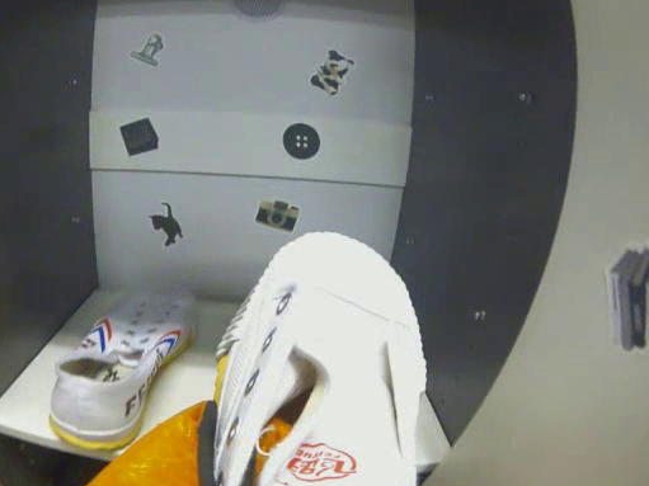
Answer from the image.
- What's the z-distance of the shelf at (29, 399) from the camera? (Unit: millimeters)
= 231
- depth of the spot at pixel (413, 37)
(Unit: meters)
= 0.382
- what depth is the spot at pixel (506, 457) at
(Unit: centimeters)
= 18.5
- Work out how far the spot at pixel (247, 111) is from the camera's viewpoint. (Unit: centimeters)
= 38.6
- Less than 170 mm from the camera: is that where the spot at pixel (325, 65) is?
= Nope
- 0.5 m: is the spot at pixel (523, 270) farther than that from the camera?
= Nope
